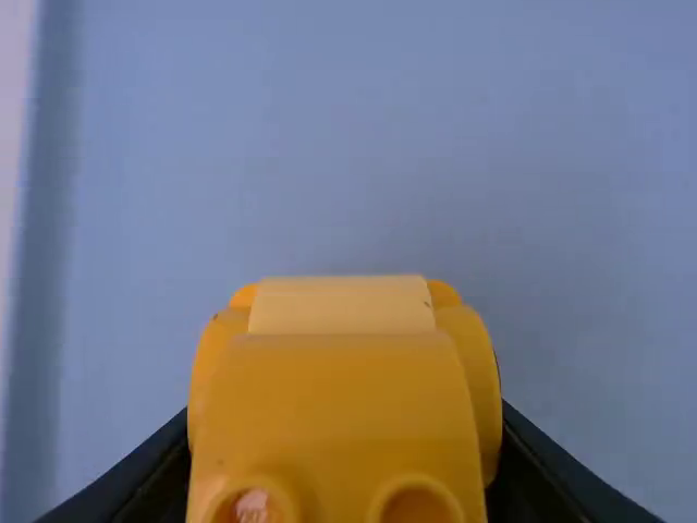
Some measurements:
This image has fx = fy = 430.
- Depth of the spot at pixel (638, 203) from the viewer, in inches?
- about 5.8 in
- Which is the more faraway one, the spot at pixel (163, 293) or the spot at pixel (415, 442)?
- the spot at pixel (163, 293)
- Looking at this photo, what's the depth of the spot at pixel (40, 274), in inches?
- about 5.5 in
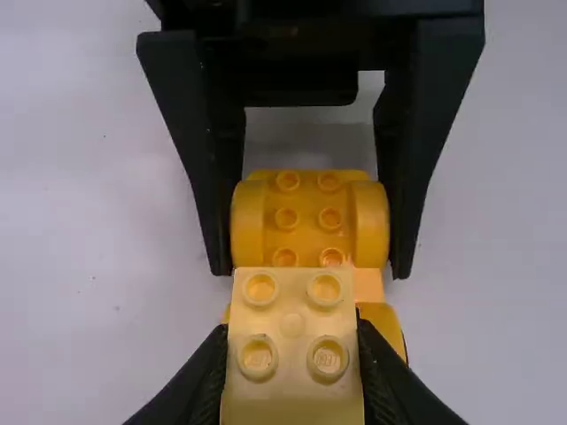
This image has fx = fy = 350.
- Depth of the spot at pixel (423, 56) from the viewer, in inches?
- about 3.8 in
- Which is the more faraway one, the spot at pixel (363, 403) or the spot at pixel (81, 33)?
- the spot at pixel (81, 33)
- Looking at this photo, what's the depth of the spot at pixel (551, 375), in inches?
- about 4.9 in
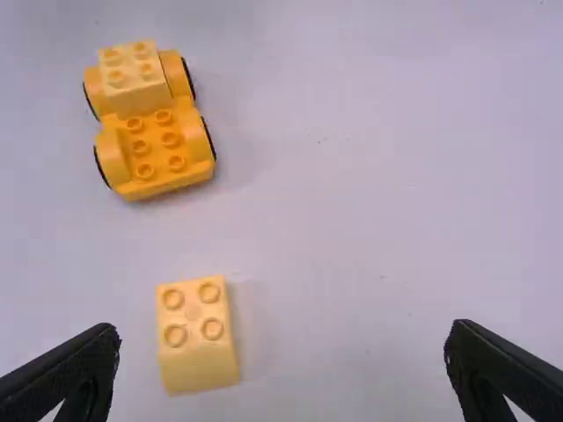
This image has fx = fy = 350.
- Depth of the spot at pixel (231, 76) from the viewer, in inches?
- about 9.4 in
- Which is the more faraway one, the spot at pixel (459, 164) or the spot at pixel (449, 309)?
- the spot at pixel (459, 164)
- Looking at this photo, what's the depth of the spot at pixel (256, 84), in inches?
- about 9.3 in
